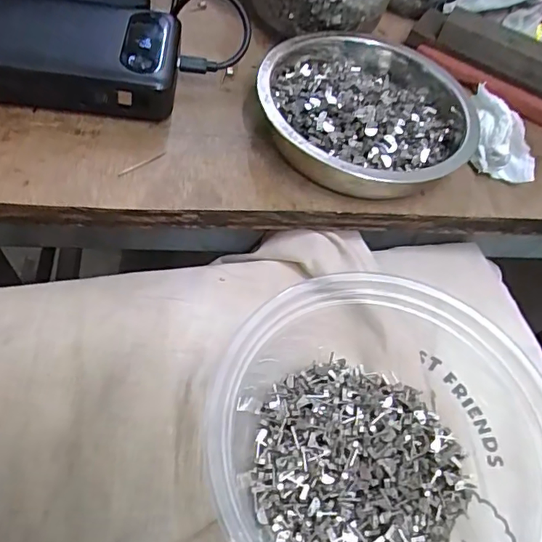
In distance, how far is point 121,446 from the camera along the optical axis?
0.709 ft

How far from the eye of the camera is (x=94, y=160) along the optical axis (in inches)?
10.54

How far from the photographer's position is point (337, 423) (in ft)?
0.749

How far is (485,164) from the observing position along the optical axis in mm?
306

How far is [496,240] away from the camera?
0.353 m

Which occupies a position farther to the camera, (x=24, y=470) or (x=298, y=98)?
(x=298, y=98)

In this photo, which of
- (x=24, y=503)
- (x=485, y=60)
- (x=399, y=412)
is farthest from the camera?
(x=485, y=60)

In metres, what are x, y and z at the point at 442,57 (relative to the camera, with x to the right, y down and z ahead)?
(0.111, -0.139, 0.347)

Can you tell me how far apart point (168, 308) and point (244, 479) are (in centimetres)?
8.8

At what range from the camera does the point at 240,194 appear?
0.889 feet

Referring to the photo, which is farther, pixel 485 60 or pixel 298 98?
pixel 485 60

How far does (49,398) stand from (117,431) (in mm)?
33

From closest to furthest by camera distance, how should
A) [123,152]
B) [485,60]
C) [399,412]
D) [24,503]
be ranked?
[24,503] → [399,412] → [123,152] → [485,60]

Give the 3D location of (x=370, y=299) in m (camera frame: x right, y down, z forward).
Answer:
(0.042, 0.012, 0.226)

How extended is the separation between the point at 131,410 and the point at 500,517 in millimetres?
170

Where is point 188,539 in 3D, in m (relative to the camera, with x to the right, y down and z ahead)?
(-0.031, 0.101, 0.201)

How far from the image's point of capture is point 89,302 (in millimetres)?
260

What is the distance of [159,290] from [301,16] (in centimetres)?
18.5

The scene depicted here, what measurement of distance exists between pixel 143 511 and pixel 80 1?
0.272 metres

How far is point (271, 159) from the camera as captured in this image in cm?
29.0

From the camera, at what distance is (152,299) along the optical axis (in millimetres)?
262

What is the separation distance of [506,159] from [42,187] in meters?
0.244

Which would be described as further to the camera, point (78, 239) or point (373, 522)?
point (78, 239)
